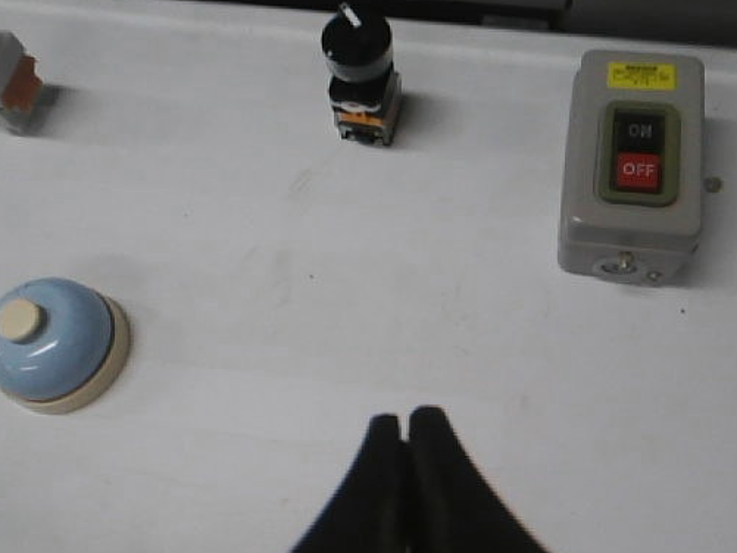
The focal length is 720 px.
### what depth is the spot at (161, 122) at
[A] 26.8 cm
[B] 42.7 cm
[B] 42.7 cm

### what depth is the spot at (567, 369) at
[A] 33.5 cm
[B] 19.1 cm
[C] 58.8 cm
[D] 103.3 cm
[A] 33.5 cm

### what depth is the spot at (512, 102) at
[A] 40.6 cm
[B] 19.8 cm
[A] 40.6 cm

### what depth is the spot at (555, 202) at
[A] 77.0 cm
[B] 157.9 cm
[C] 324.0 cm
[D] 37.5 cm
[D] 37.5 cm

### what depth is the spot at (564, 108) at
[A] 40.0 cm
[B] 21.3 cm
[A] 40.0 cm

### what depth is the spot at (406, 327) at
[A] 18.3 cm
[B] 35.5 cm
[B] 35.5 cm

